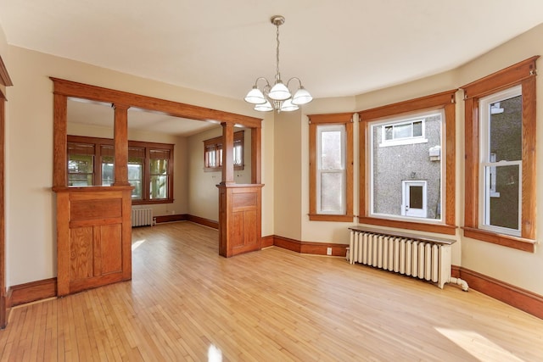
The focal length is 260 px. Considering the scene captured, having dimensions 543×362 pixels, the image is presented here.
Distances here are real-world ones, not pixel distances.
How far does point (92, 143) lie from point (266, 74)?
224 inches

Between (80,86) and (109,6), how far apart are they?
1.42 metres

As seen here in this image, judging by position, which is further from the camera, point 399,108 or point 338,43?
point 399,108

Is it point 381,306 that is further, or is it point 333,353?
point 381,306

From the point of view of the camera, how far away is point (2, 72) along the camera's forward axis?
2.25 m

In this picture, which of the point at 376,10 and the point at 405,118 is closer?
the point at 376,10

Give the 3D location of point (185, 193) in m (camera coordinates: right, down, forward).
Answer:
(-2.79, 0.41, 8.30)

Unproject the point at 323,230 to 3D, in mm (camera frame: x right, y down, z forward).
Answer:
(925, 872, 4551)

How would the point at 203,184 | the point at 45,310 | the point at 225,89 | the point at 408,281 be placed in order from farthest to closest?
1. the point at 203,184
2. the point at 225,89
3. the point at 408,281
4. the point at 45,310

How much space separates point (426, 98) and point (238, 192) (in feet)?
10.5

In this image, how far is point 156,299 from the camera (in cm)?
289

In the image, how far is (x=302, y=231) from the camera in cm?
467

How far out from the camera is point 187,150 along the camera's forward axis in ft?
27.5

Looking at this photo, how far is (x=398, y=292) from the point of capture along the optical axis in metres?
3.08

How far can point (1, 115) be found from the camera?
7.91 ft

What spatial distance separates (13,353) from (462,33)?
15.7ft

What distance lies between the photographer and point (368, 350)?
2035mm

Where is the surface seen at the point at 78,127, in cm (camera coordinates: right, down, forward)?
(-490, -136, 651)

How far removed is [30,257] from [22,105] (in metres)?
1.65

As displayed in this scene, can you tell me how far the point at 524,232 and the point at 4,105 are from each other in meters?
5.37

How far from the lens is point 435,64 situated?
3201mm

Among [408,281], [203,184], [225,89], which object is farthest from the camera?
[203,184]

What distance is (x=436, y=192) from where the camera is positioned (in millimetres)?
3697
